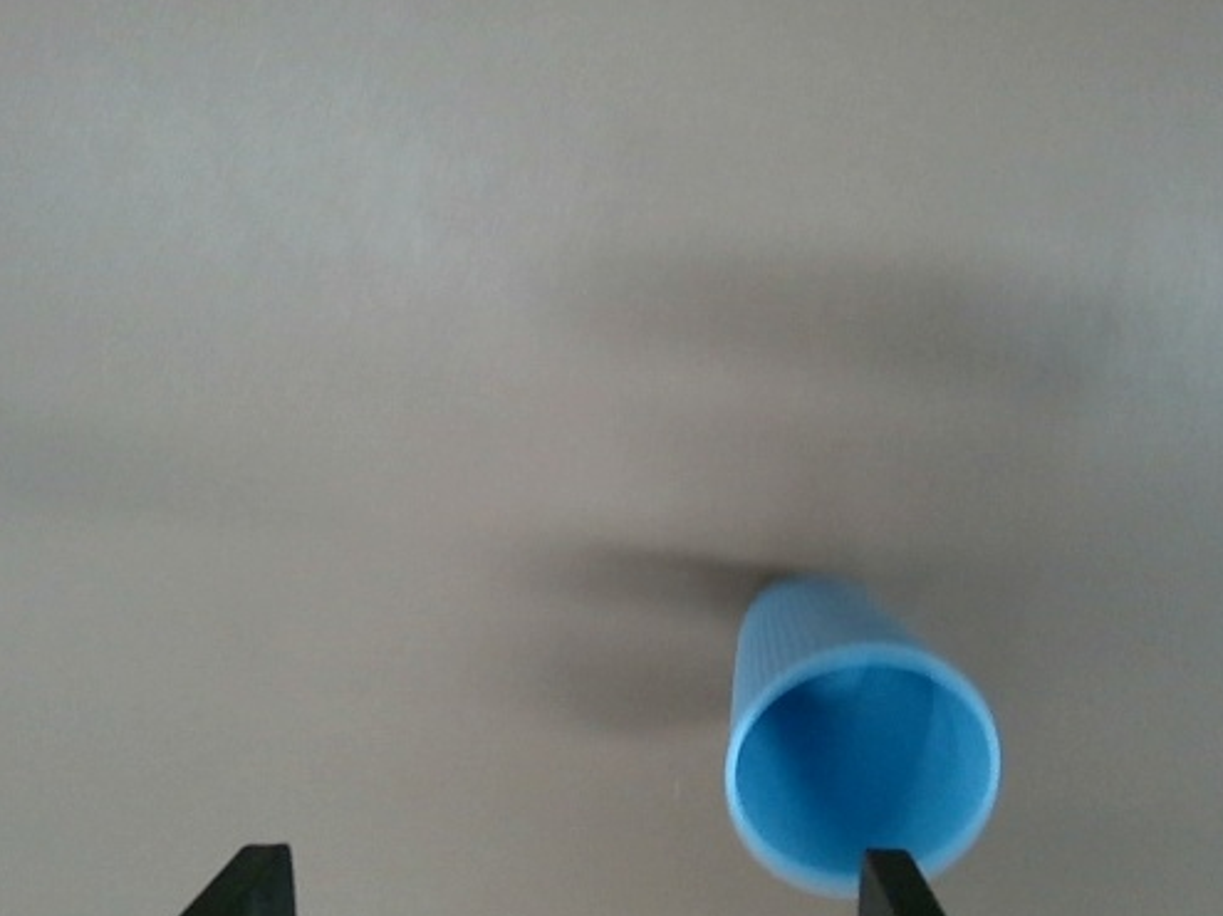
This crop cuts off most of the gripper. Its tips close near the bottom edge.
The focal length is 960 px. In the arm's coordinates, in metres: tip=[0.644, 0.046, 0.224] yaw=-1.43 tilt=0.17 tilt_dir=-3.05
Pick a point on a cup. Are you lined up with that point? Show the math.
Cup: pixel (862, 743)
Going straight down, the gripper lands at: (614, 553)
Gap right in the image ~ 0.096 m
Gap up in the image ~ -0.071 m
Image right, in the arm's axes = (cos(yaw), sin(yaw)) = (cos(-1.43), sin(-1.43)) = (0.140, -0.990)
Image up, in the arm's axes = (-sin(yaw), cos(yaw)) = (0.990, 0.140)
Move = gap right * image right + gap up * image up = 0.096 * (0.140, -0.990) + (-0.071) * (0.990, 0.140) = (-0.057, -0.105) m
Target = tip + move = (0.644, 0.046) + (-0.057, -0.105) = (0.587, -0.059) m
Distance to move = sqrt((-0.057)**2 + (-0.105)**2) = 0.119 m
Lined up (within 0.02 m)? 0.119 >= 0.02, so no
